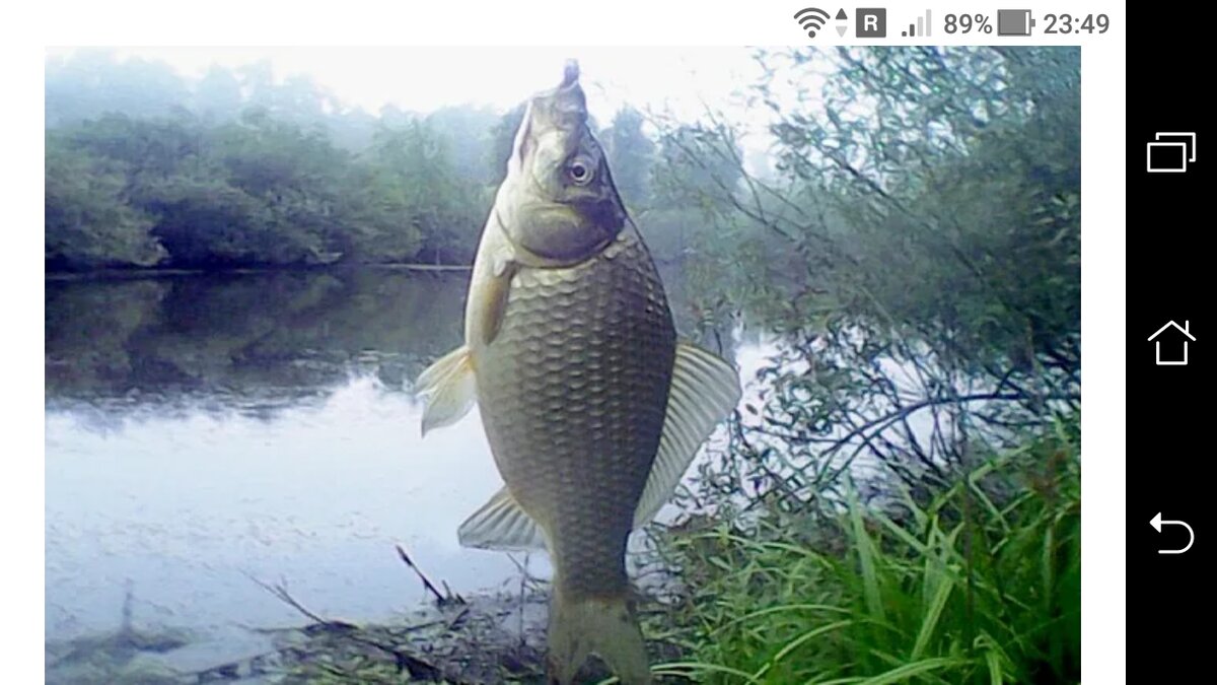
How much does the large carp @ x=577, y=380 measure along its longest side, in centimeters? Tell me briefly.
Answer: It's 29.0 centimeters long.
